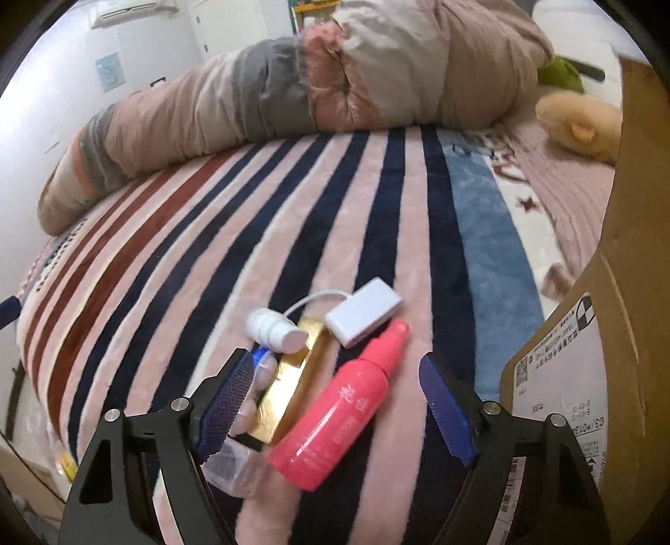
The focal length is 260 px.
Find the depth of the surface at (x=153, y=234).
0.316 m.
distance camera the surface at (x=315, y=262)
0.227 m.
camera to the surface at (x=435, y=215) distance pls
0.248 m.
please estimate depth for the surface at (x=274, y=396)
0.144 m.
farther from camera: the surface at (x=305, y=313) or the surface at (x=418, y=232)?
The surface at (x=418, y=232).
how far away is the surface at (x=145, y=311) from the camera in this shot
0.221 m.
